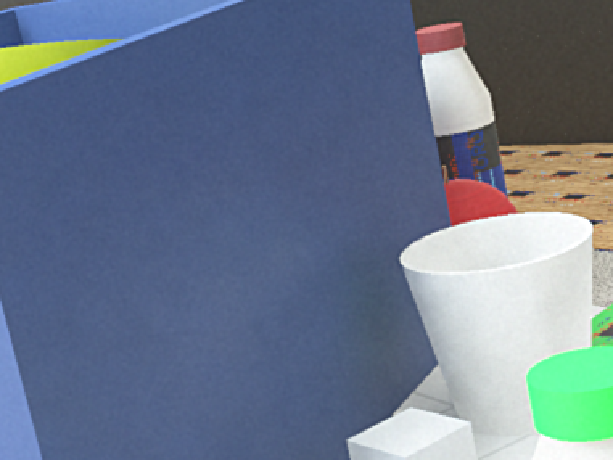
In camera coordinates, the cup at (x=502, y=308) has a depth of 658 mm.
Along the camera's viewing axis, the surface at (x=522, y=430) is 683 mm out.
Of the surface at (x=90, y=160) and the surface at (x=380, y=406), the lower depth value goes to the surface at (x=90, y=160).
